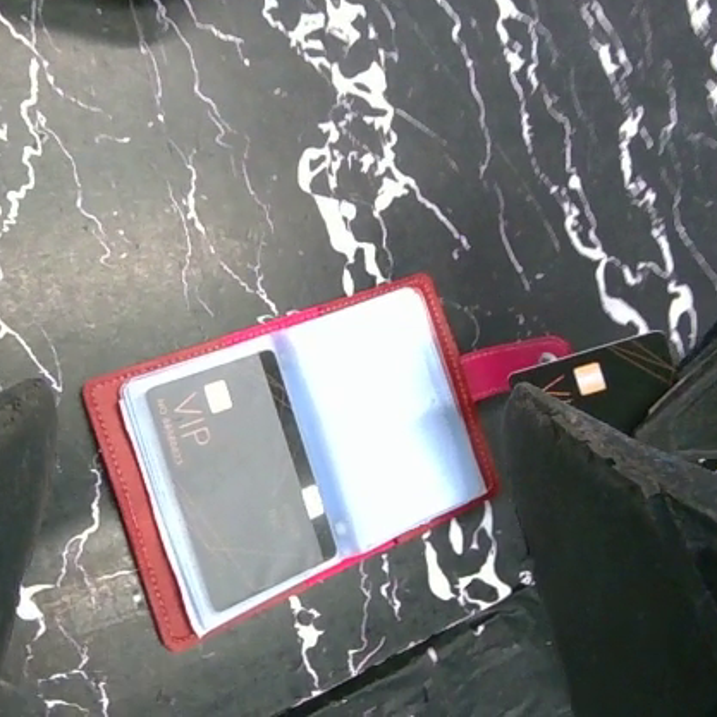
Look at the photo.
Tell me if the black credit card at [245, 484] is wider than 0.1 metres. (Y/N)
N
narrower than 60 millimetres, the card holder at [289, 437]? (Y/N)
N
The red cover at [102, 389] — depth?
27.2 centimetres
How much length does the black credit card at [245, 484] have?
8.4 centimetres
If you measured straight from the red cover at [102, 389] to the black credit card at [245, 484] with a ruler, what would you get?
6.4 centimetres
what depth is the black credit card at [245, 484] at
28.0 centimetres
